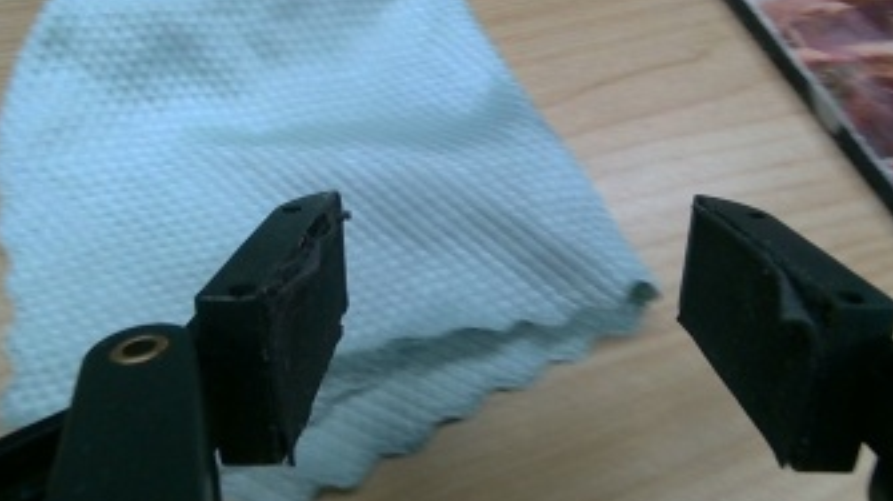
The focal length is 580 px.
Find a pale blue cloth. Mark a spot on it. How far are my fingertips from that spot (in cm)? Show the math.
Where the fingertips would meet: at (511, 233), depth ≈ 11.2 cm
Pale blue cloth: at (294, 147), depth ≈ 14.8 cm
Ahead = object depth − fingertip depth = 14.8 − 11.2 = 3.6 cm
Right of the fingertips ≈ -5.2 cm
Down from the fingertips ≈ -2.0 cm
Total distance = √(ahead² + right² + down²) = √(3.6² + (-5.2)² + (-2.0)²) = 6.6 cm
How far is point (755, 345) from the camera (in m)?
0.076
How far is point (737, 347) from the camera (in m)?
0.080
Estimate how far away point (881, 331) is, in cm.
6.4
